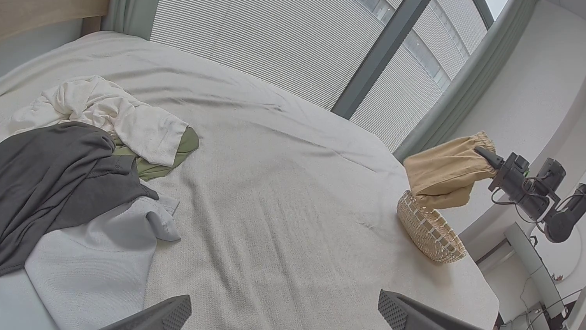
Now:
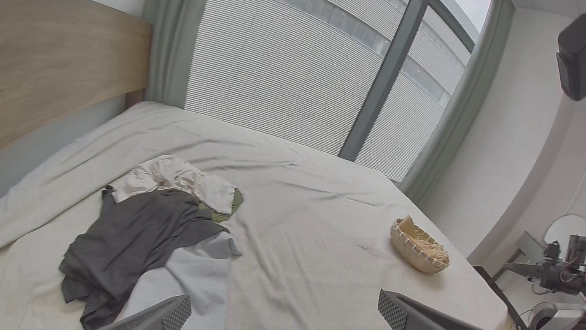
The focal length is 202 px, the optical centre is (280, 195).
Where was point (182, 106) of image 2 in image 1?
[147, 37]
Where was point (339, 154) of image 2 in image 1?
[331, 111]
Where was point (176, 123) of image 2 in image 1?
[132, 51]
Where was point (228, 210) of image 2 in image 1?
[169, 159]
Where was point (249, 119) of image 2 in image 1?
[229, 56]
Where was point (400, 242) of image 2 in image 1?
[414, 222]
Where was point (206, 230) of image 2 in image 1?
[112, 195]
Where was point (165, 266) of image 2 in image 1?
[25, 269]
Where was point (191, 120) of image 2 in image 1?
[153, 51]
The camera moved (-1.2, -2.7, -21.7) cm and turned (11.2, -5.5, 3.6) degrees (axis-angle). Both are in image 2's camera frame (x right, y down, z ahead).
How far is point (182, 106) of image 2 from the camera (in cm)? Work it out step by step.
Same point in image 1: (147, 37)
Lens distortion: too large to triangulate
Estimated depth ≈ 117.5 cm
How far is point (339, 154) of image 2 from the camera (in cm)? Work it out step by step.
Same point in image 1: (331, 111)
Lens distortion: too large to triangulate
Estimated depth ≈ 172.2 cm
